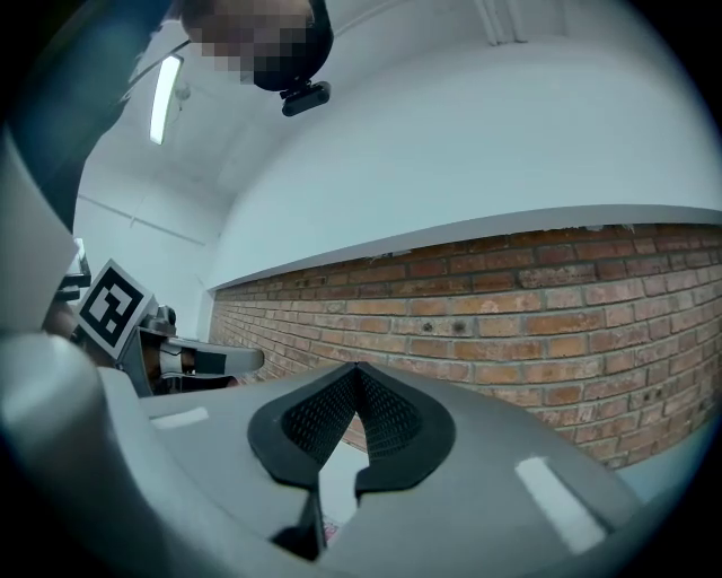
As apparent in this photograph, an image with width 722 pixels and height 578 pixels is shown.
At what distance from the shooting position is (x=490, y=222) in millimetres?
313

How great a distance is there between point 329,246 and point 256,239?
2.480 feet

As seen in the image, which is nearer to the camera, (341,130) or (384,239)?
(384,239)

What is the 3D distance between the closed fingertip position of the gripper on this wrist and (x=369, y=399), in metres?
0.026

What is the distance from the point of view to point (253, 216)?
1.224 meters

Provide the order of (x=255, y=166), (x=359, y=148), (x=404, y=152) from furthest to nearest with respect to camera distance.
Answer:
(x=255, y=166)
(x=359, y=148)
(x=404, y=152)

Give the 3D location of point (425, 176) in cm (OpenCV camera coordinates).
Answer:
(17.9, -29.2, 40.2)

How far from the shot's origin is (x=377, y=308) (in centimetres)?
55.7

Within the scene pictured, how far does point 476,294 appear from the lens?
39.5cm

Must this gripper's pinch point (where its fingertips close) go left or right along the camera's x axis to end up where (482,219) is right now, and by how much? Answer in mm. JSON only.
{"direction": "right", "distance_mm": 271}

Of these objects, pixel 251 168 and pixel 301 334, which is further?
pixel 251 168

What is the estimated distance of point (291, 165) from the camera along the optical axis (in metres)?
1.029

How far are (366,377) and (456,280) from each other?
1.424 feet

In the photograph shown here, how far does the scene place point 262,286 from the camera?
1102 millimetres

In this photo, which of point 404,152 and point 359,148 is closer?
point 404,152

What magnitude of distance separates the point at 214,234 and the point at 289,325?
2625 mm

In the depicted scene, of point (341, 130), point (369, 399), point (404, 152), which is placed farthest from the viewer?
point (341, 130)

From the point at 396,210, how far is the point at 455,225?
0.160 meters

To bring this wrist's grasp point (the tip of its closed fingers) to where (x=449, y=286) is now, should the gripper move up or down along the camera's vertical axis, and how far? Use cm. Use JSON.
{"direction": "up", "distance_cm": 4.6}

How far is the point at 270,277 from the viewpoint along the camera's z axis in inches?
41.70

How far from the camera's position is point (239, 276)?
105.4 cm

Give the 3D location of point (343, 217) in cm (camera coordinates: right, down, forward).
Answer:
(-5.7, -22.3, 54.7)

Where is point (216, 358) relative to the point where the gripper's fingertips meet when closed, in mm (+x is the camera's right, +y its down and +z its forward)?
(-126, 16, 14)

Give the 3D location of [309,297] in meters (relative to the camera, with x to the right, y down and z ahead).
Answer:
(-0.236, 0.065, 0.770)

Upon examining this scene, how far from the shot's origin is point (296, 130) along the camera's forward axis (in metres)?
1.358

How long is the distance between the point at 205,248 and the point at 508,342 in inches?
130.97

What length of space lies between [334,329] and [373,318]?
0.179 meters
